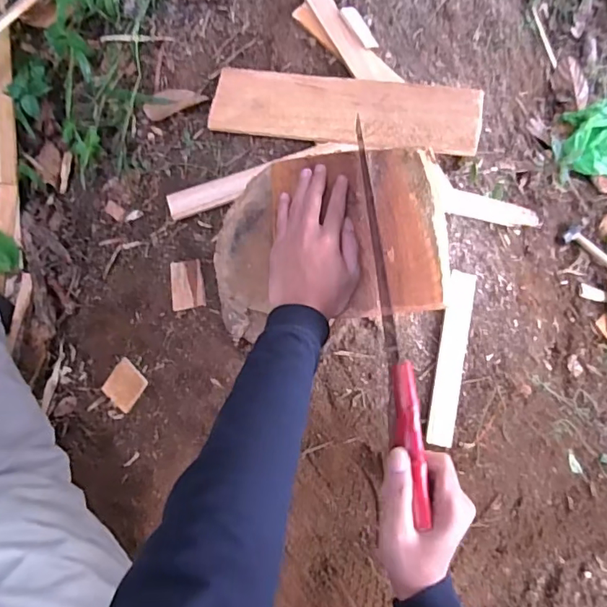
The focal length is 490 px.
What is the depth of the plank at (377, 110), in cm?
73.1
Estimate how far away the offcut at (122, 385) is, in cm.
71.8
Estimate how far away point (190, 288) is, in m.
0.703
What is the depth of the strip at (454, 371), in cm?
69.1
